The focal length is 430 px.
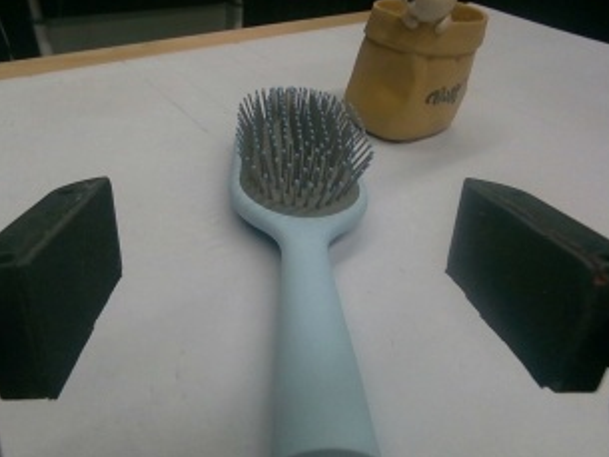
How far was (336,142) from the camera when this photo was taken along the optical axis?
21.6cm

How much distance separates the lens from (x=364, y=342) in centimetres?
17.6

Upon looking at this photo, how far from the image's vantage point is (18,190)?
0.221 metres

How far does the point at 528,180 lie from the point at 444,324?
0.147 metres

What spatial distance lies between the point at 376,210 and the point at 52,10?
1614mm

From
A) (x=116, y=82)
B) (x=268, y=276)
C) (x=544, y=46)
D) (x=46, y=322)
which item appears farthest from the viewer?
(x=544, y=46)

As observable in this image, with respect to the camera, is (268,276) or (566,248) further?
(268,276)

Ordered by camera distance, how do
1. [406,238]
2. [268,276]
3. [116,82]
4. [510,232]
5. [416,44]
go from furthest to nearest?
[116,82], [416,44], [406,238], [268,276], [510,232]

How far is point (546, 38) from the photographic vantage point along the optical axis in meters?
0.551

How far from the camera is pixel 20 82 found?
1.073ft

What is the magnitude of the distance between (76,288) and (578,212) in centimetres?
27.5

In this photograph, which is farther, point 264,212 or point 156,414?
point 264,212

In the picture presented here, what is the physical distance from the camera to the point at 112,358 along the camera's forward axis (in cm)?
15.4

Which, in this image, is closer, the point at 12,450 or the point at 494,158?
the point at 12,450

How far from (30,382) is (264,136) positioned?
0.168 metres

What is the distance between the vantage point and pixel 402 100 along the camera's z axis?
28.8 centimetres

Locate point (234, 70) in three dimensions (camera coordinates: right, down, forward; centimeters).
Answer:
(-6.4, -14.3, 38.8)

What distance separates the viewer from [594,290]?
2.83 inches

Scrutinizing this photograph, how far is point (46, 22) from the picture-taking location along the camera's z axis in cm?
136.8

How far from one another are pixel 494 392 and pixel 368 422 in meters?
0.066

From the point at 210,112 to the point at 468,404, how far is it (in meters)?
0.252

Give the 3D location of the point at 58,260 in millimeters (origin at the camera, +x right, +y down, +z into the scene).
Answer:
(-43, 6, 72)

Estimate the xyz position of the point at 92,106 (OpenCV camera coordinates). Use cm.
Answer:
(-15.7, -9.0, 30.6)
